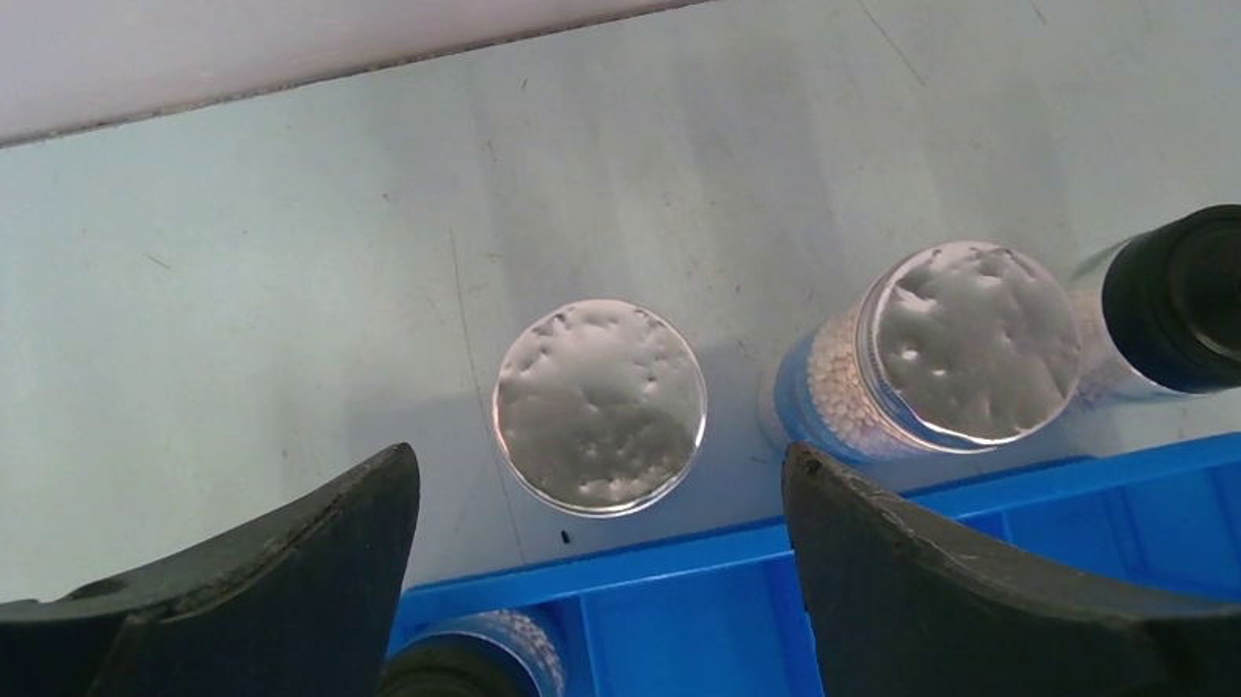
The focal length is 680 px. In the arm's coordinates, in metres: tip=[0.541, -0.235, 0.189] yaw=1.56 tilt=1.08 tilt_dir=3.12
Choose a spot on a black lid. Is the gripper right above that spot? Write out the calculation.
Black lid: at (1188, 273)
Where the gripper would land: (599, 466)
Gap right in the picture: about 0.195 m
Gap up in the picture: about 0.064 m
Picture right, in the arm's axes = (cos(yaw), sin(yaw)) = (cos(1.56), sin(1.56)) = (0.011, 1.000)
Picture up, in the arm's axes = (-sin(yaw), cos(yaw)) = (-1.000, 0.011)
Move = gap right * picture right + gap up * picture up = 0.195 * (0.011, 1.000) + 0.064 * (-1.000, 0.011) = (-0.062, 0.196) m
Target = tip + move = (0.541, -0.235) + (-0.062, 0.196) = (0.479, -0.039) m
Distance to move = sqrt((-0.062)^2 + 0.196^2) = 0.206 m
Lined up (within 0.02 m)? 0.206 >= 0.02, so no
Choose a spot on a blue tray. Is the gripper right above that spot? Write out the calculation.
Blue tray: at (679, 616)
Where the gripper would land: (599, 466)
Gap right in the picture: about 0.035 m
Gap up in the picture: about -0.058 m
Picture right, in the arm's axes = (cos(yaw), sin(yaw)) = (cos(1.56), sin(1.56)) = (0.011, 1.000)
Picture up, in the arm's axes = (-sin(yaw), cos(yaw)) = (-1.000, 0.011)
Move = gap right * picture right + gap up * picture up = 0.035 * (0.011, 1.000) + (-0.058) * (-1.000, 0.011) = (0.058, 0.034) m
Target = tip + move = (0.541, -0.235) + (0.058, 0.034) = (0.599, -0.201) m
Distance to move = sqrt(0.058^2 + 0.034^2) = 0.067 m
Lined up (within 0.02 m)? 0.067 >= 0.02, so no
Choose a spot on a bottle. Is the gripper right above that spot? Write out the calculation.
Bottle: at (938, 369)
Where the gripper would land: (599, 466)
Gap right in the picture: about 0.089 m
Gap up in the picture: about 0.025 m
Picture right, in the arm's axes = (cos(yaw), sin(yaw)) = (cos(1.56), sin(1.56)) = (0.011, 1.000)
Picture up, in the arm's axes = (-sin(yaw), cos(yaw)) = (-1.000, 0.011)
Move = gap right * picture right + gap up * picture up = 0.089 * (0.011, 1.000) + 0.025 * (-1.000, 0.011) = (-0.024, 0.089) m
Target = tip + move = (0.541, -0.235) + (-0.024, 0.089) = (0.517, -0.146) m
Distance to move = sqrt((-0.024)^2 + 0.089^2) = 0.092 m
Lined up (within 0.02 m)? 0.092 >= 0.02, so no
